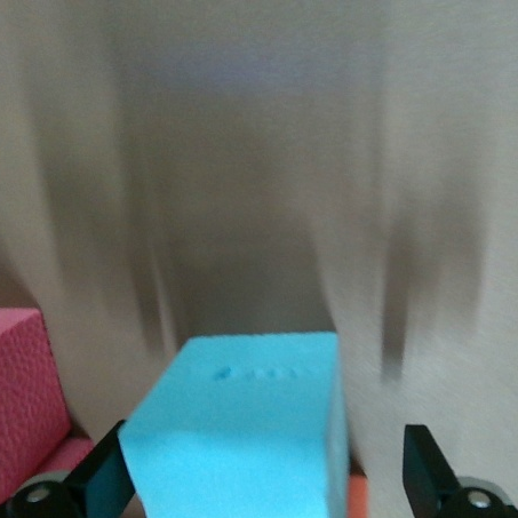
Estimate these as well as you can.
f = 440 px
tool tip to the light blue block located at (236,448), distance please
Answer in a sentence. The distance from the fingertips to the light blue block located at (236,448) is 2.1 inches.
